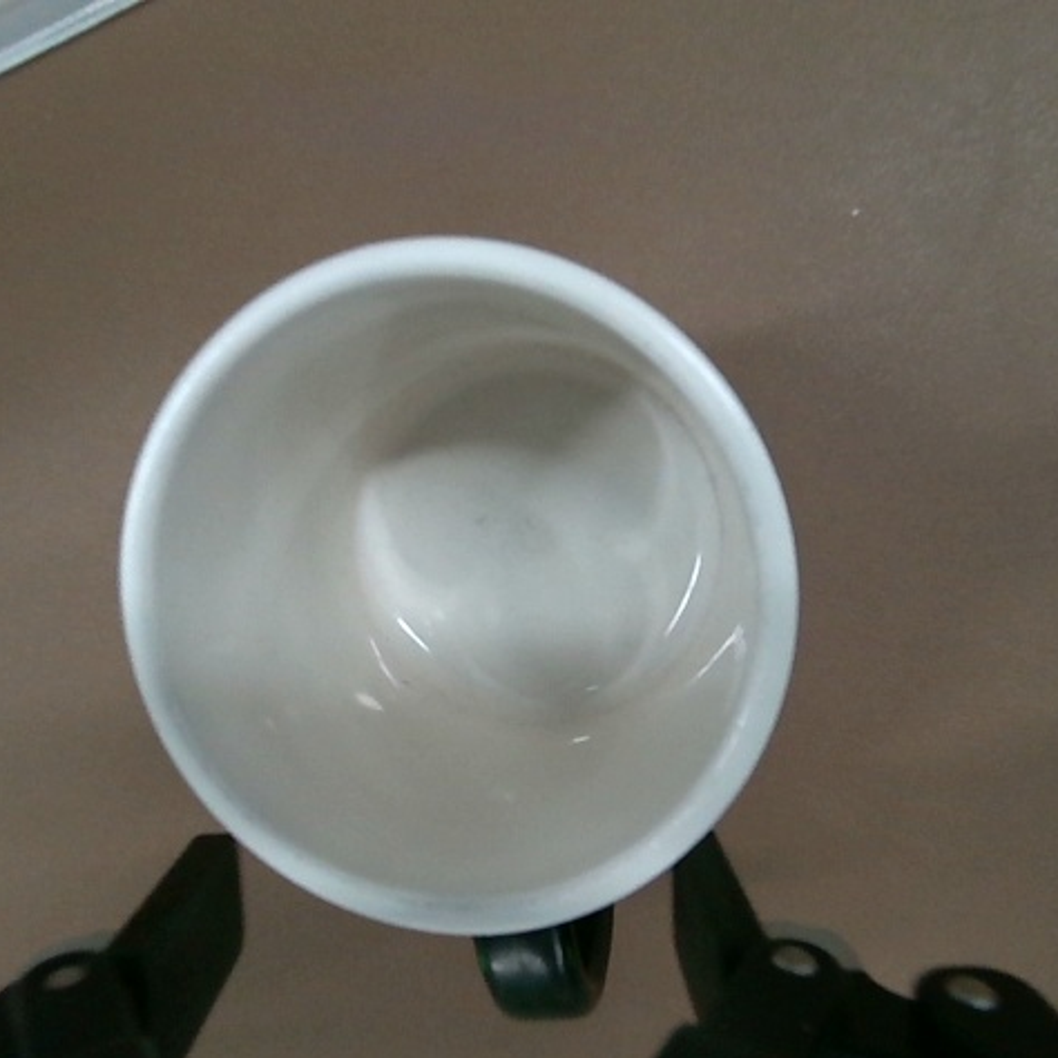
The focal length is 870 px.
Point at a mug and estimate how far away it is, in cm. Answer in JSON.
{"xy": [467, 581], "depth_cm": 20.1}
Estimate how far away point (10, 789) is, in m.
0.236
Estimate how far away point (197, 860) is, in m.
0.140
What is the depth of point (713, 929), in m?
0.120
